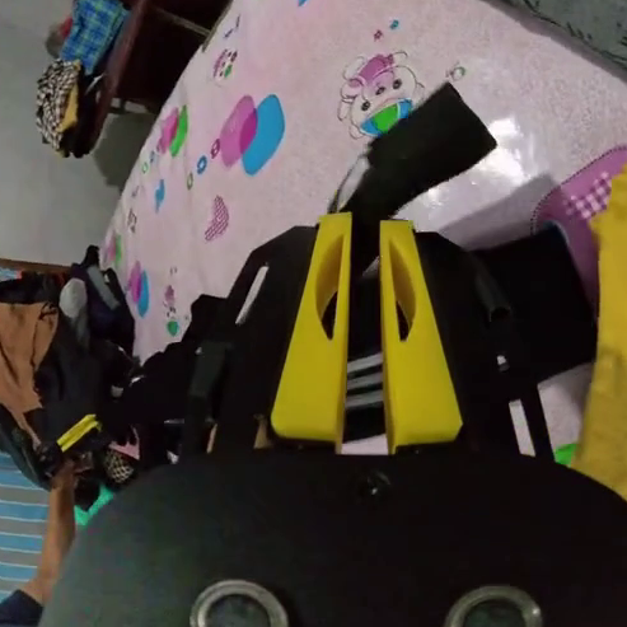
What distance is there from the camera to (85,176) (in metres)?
2.27

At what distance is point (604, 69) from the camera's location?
0.583 ft

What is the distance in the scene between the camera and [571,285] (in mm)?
223

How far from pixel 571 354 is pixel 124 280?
1229 millimetres

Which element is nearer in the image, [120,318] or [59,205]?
[120,318]

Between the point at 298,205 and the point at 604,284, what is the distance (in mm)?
370

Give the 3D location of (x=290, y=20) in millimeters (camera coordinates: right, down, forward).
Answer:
(-55, -475, 464)

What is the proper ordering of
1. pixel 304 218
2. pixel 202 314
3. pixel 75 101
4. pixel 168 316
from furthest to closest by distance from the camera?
pixel 75 101
pixel 168 316
pixel 202 314
pixel 304 218

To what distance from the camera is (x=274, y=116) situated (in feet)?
1.62

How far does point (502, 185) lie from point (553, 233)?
0.214ft

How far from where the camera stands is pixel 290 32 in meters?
0.47

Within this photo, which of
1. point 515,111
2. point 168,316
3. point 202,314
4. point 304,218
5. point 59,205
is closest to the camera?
point 515,111

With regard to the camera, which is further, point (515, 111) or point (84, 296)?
point (84, 296)

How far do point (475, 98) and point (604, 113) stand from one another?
0.12 metres

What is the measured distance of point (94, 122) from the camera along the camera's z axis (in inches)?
63.89

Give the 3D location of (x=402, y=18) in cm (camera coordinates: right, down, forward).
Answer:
(9.7, -33.8, 31.1)

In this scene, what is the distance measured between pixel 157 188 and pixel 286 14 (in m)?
0.58

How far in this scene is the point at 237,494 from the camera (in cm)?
5.5

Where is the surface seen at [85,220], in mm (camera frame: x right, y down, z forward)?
(-1632, -542, 2240)

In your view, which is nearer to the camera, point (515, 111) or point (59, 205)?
point (515, 111)

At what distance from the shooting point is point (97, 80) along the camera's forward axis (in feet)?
5.54

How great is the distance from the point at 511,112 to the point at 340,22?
0.30 metres

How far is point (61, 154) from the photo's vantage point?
165.6 centimetres
